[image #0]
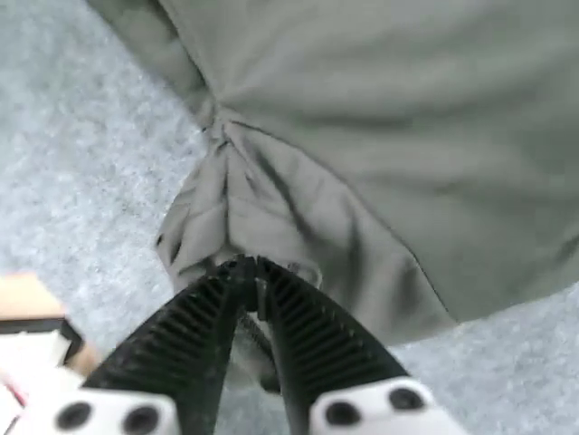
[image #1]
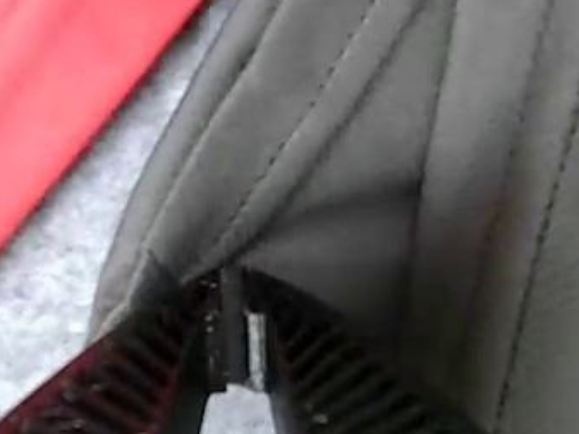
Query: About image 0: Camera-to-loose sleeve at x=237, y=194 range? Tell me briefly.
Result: Close to 16.5 cm.
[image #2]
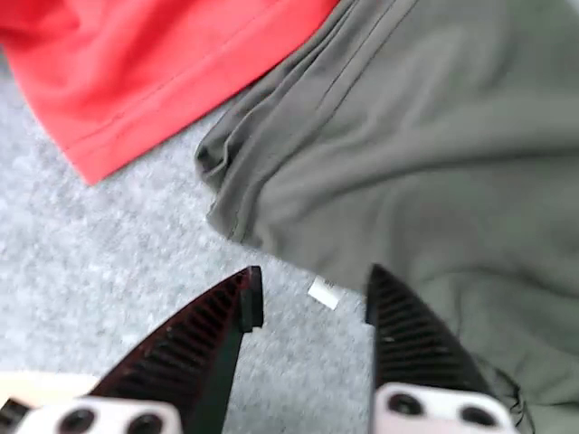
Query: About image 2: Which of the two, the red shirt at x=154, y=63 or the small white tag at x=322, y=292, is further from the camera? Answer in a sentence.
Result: The small white tag is more distant.
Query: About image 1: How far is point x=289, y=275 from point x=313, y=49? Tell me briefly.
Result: Just about 3.7 cm.
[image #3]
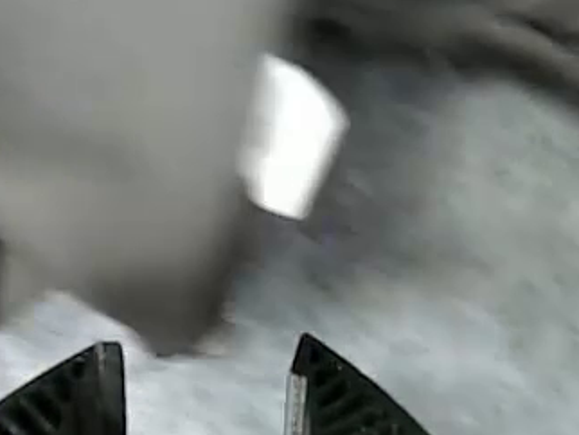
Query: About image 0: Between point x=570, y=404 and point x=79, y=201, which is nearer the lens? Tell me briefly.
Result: Point x=79, y=201, it seems.
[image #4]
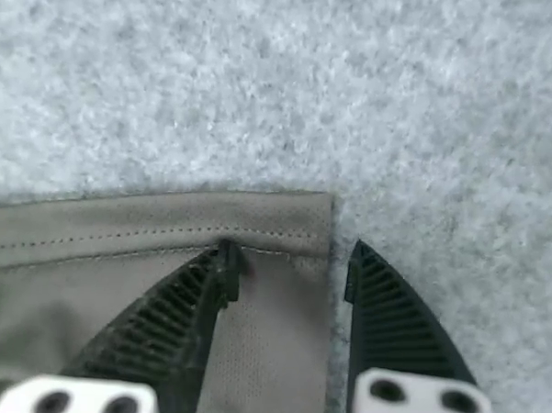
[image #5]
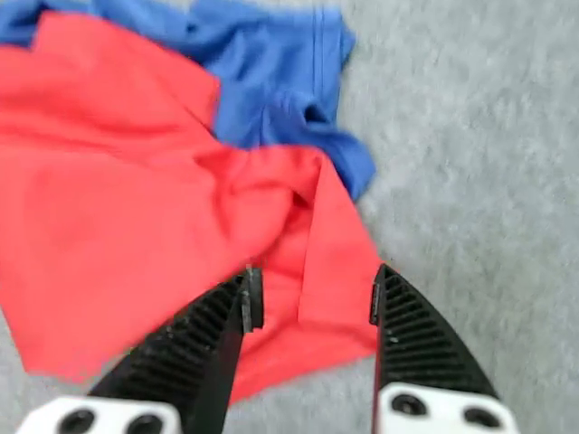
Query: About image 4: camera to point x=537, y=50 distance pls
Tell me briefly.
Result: Depth: 10.5 cm.
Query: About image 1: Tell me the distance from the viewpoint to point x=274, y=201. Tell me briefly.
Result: About 11.7 cm.
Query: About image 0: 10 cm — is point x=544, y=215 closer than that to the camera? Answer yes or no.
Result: no
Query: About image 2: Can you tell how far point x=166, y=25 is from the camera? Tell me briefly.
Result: Estimated at 14.2 cm.
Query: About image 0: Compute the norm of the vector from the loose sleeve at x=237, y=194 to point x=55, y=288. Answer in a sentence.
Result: They're about 9.7 cm apart.
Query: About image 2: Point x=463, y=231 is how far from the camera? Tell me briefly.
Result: Depth: 19.6 cm.
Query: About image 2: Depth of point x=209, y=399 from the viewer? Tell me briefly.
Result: Depth: 8.6 cm.
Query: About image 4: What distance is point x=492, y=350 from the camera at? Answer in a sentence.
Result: It's roughly 13.3 cm from the lens.
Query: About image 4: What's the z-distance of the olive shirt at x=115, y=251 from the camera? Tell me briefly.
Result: 12.5 cm or so.
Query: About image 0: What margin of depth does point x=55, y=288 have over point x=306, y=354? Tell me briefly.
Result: by 9.5 cm
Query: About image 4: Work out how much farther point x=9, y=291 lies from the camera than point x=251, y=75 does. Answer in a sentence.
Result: I'd say 2.1 cm.
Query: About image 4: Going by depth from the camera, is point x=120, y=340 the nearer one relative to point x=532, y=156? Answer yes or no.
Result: yes
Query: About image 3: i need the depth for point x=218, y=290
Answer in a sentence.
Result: It's about 15.7 cm away.
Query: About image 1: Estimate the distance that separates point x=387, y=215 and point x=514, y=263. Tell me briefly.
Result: Approximately 2.1 cm.
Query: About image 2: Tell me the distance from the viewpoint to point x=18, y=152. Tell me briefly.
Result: About 17.8 cm from the camera.
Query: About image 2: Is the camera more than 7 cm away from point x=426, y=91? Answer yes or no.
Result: yes
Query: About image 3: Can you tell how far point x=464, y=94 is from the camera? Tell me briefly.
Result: 15.9 cm from the camera.
